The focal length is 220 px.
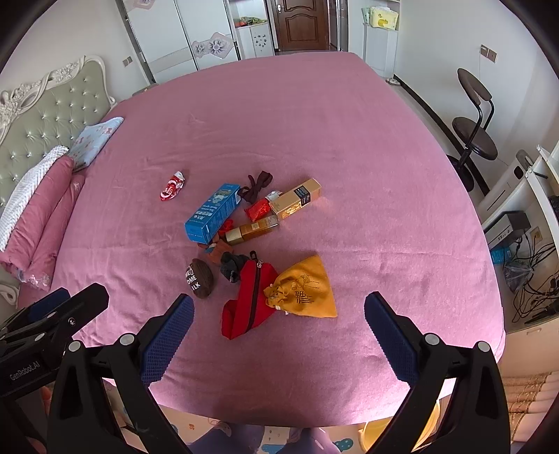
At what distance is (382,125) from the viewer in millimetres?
605

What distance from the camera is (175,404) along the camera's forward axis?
0.304 metres

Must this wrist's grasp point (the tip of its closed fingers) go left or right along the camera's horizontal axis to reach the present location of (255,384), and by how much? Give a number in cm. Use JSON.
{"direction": "left", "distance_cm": 4.4}

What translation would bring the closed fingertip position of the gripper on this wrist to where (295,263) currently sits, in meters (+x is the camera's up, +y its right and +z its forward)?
(-0.023, 0.032, 0.301)

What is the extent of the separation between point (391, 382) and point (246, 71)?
1486 millimetres

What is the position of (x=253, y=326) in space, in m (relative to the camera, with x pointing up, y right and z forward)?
(-0.164, -0.046, 0.355)

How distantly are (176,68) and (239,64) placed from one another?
54.07 inches

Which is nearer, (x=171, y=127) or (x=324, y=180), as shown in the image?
(x=324, y=180)

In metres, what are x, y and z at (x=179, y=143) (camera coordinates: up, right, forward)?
(0.347, -0.379, 0.703)

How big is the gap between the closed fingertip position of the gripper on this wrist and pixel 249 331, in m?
0.294

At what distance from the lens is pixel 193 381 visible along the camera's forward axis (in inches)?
13.03

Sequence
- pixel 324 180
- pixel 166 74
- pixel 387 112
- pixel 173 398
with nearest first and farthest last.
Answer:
pixel 173 398
pixel 324 180
pixel 387 112
pixel 166 74

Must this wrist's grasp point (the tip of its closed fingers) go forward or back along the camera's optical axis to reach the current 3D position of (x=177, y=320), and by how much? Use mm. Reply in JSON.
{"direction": "back", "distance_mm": 38}

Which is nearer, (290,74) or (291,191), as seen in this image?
(291,191)

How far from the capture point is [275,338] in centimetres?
36.5

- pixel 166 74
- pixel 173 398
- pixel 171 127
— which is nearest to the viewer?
pixel 173 398

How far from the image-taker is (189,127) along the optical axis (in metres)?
0.749

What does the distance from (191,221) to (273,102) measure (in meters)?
0.625

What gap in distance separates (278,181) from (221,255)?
0.784 feet

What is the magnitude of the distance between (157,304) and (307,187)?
0.443 meters

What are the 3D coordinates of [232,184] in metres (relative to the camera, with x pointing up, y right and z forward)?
(0.120, -0.112, 0.504)

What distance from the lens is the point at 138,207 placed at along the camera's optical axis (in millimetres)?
587

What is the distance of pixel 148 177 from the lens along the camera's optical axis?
64.6cm

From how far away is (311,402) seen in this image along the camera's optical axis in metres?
0.293

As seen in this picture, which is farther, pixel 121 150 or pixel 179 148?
pixel 121 150

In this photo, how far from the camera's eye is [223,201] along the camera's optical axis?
449 millimetres

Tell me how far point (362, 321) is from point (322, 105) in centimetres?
72.8
